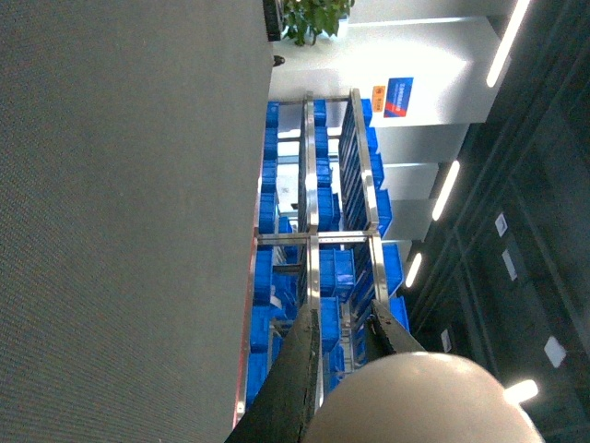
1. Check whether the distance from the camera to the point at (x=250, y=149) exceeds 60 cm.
Yes
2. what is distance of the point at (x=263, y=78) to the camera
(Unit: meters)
1.050 m
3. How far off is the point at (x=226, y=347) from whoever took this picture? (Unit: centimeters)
62.9 cm
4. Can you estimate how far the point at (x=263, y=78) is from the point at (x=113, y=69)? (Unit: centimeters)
82.3 cm
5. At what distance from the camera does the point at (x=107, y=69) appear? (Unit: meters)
0.275 m
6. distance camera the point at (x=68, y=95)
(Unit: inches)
9.1 in
